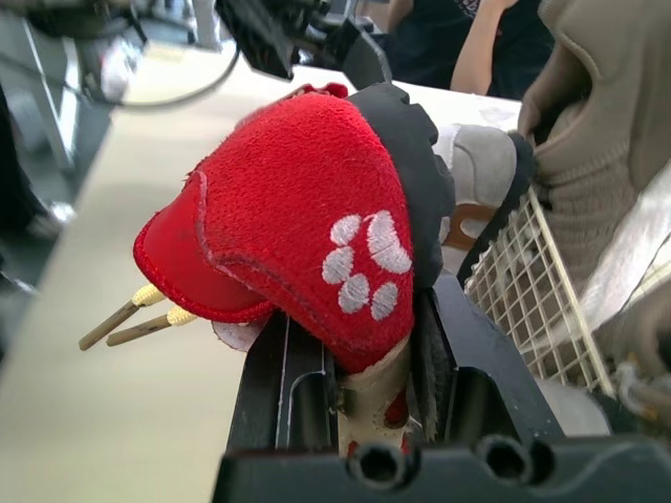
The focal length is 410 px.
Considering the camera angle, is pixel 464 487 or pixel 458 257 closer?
pixel 464 487

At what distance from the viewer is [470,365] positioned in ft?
0.20

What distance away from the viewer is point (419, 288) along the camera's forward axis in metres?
0.07

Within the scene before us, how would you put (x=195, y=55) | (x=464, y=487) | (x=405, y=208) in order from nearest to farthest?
(x=464, y=487), (x=405, y=208), (x=195, y=55)

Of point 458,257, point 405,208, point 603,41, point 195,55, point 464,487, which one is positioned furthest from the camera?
point 195,55

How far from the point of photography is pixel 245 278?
0.06 metres

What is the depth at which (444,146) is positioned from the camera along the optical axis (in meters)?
0.21

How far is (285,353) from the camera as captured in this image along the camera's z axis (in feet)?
0.21

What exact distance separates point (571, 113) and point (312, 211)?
0.21 metres

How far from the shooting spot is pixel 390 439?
8.5 cm

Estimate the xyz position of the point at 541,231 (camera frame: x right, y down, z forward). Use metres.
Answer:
(0.110, -0.011, 0.219)

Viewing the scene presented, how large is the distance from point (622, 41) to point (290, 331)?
0.18 metres

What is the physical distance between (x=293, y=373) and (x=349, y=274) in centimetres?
1.7

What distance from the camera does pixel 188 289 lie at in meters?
0.07

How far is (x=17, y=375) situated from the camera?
0.28m

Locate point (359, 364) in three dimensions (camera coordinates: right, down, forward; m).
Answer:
(0.004, 0.019, 0.068)

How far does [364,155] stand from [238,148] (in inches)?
0.77

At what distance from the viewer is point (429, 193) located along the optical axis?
0.236ft

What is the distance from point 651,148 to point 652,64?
0.04 meters

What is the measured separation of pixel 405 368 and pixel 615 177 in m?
0.17

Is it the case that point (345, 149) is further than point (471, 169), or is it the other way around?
point (471, 169)

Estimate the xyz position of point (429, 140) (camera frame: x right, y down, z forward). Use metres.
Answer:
(0.017, -0.021, 0.077)

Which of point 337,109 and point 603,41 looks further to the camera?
point 603,41
